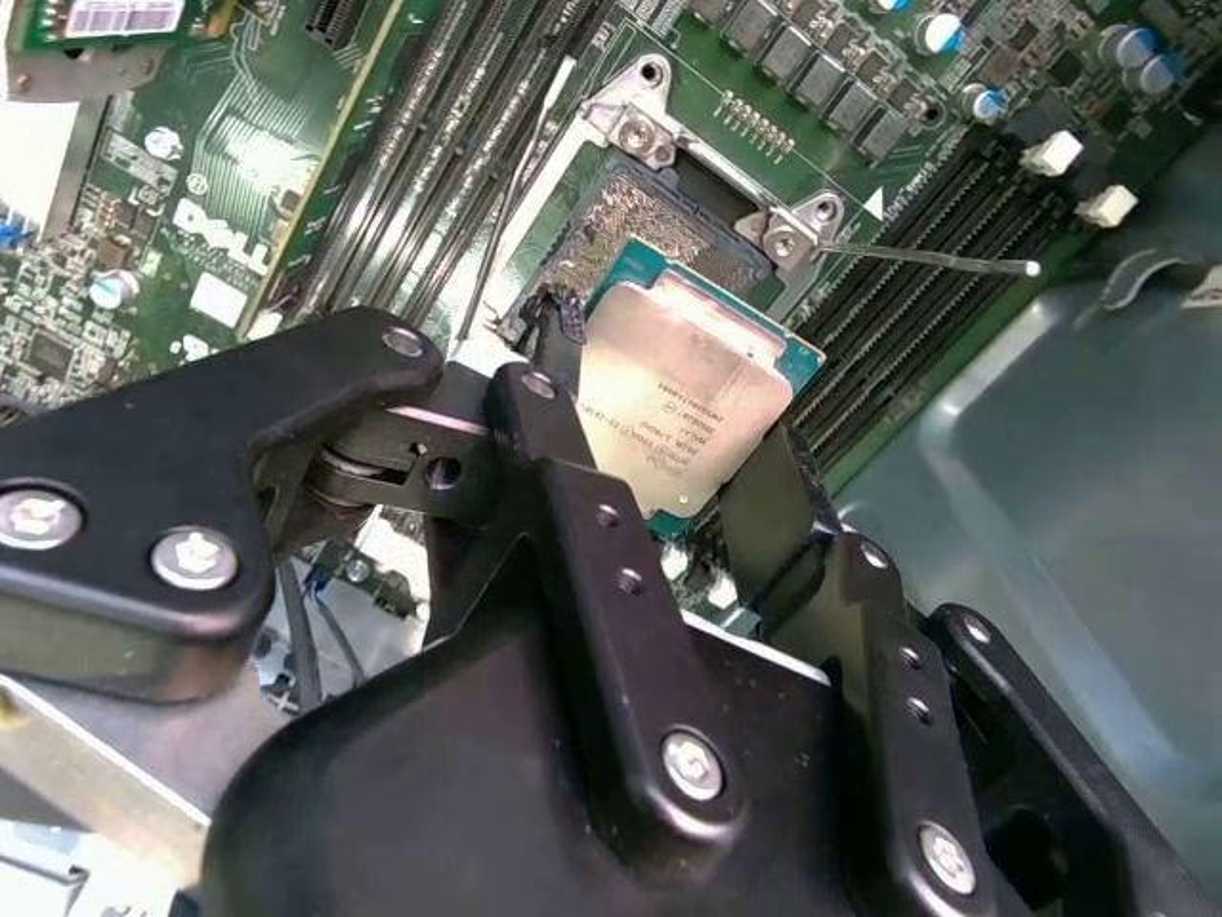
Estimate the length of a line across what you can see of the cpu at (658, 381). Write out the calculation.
Actual size: about 4.2 cm
Edges: (588, 333), (755, 447)
Size in pixels = sqrt((755 - 588)^2 + (447 - 333)^2) = 202 px
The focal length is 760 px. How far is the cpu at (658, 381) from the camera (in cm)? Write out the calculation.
Distance from the camera = focal length * actual size / size in pixels = 760 * 4.2 / 202 = 15.8 cm
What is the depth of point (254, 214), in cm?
20.1
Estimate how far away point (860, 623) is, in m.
0.100
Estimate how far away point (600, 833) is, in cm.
6.1
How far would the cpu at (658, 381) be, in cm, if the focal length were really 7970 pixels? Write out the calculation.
Distance from the camera = focal length * actual size / size in pixels = 7970 * 4.2 / 202 = 165.7 cm
